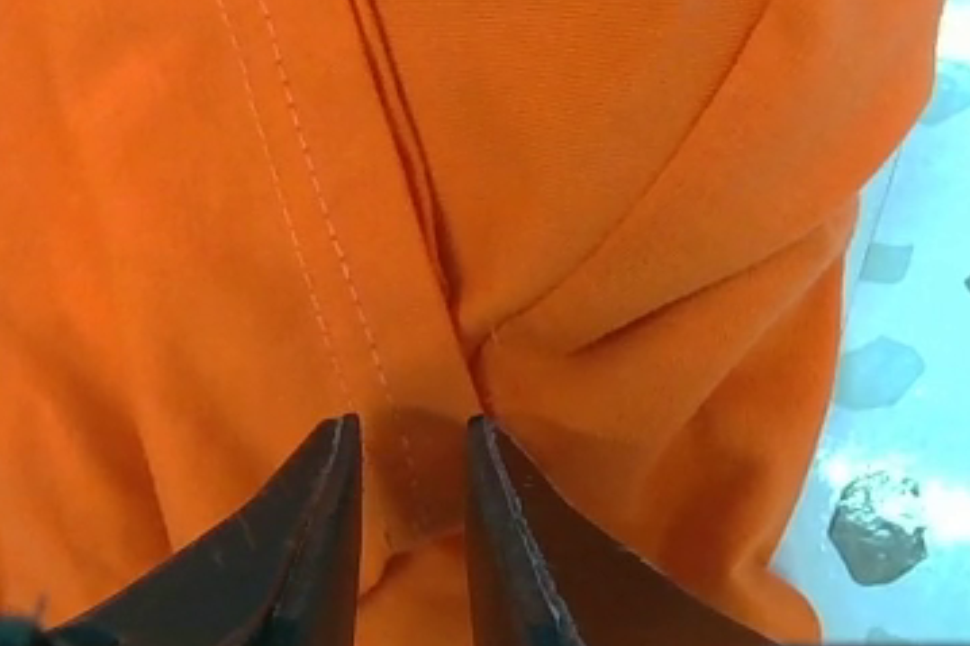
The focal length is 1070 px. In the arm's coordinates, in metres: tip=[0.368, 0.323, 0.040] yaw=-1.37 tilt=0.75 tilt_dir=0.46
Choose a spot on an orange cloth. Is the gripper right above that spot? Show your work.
Orange cloth: at (155, 60)
Where the gripper would land: (419, 436)
Gap right in the image ≈ -0.041 m
Gap up in the image ≈ 0.054 m
Image right, in the arm's axes = (cos(yaw), sin(yaw)) = (cos(-1.37), sin(-1.37)) = (0.199, -0.980)
Image up, in the arm's axes = (-sin(yaw), cos(yaw)) = (0.980, 0.199)
Move = gap right × image right + gap up × image up = -0.041 × (0.199, -0.980) + 0.054 × (0.980, 0.199) = (0.045, 0.051) m
New position = tip + move = (0.368, 0.323) + (0.045, 0.051) = (0.413, 0.374) m
Distance to move = √(0.045² + 0.051²) = 0.068 m
Lined up (within 0.02 m)? 0.068 ≥ 0.02, so no
